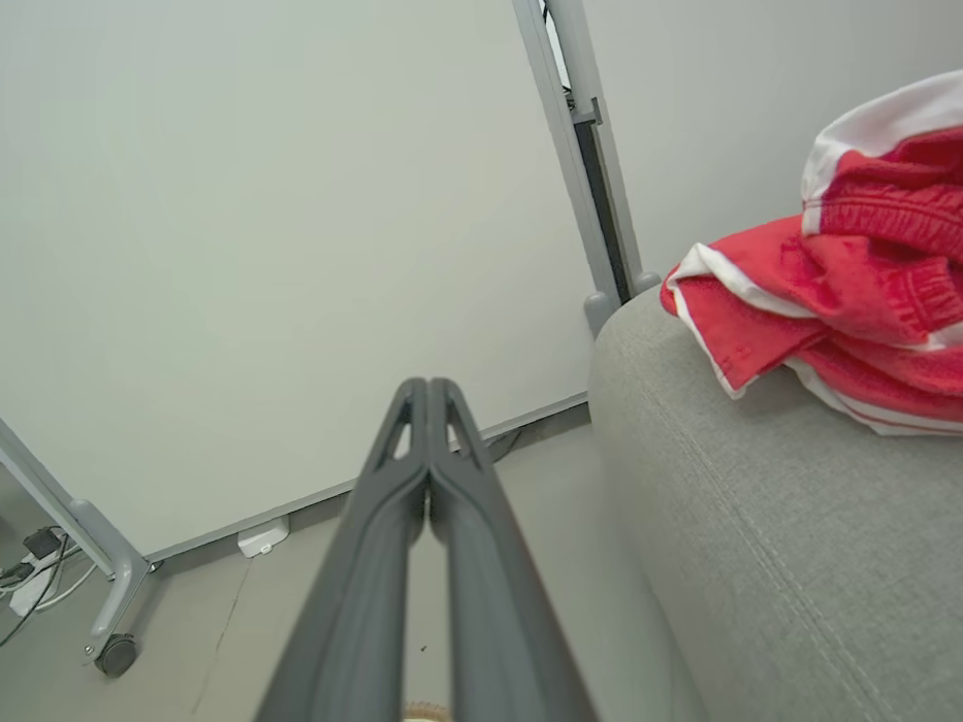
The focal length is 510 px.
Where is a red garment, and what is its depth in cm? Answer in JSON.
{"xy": [916, 295], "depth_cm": 21.2}
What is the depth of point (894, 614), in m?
0.189
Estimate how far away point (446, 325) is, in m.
0.788
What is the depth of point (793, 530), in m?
0.239
